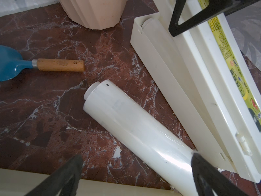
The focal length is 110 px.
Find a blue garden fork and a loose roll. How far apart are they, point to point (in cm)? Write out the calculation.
Blue garden fork: at (14, 64), depth ~ 19.5 cm
Loose roll: at (132, 125), depth ~ 17.3 cm
Difference across the image ~ 23.4 cm
Depth difference = 19.5 - 17.3 = 2.2 cm
Straight-line distance = sqrt(difference across the image**2 + depth difference**2) = sqrt(23.4**2 + 2.2**2) = 23.5 cm
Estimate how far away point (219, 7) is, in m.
0.11
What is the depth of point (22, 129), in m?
0.19
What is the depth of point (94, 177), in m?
0.19
